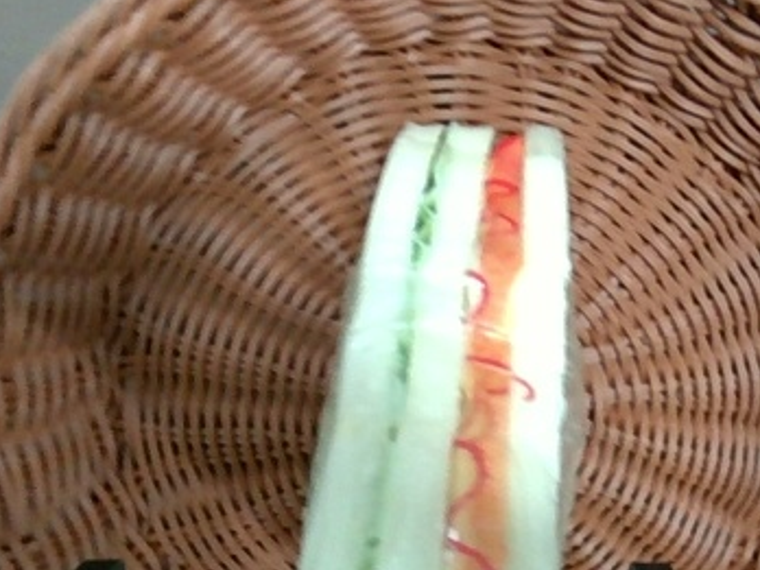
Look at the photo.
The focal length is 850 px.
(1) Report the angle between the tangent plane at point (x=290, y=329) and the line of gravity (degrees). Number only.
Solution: 85
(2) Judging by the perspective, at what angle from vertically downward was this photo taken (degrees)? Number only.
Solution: 5
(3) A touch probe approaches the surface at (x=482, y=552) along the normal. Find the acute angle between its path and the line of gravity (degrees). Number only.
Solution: 42
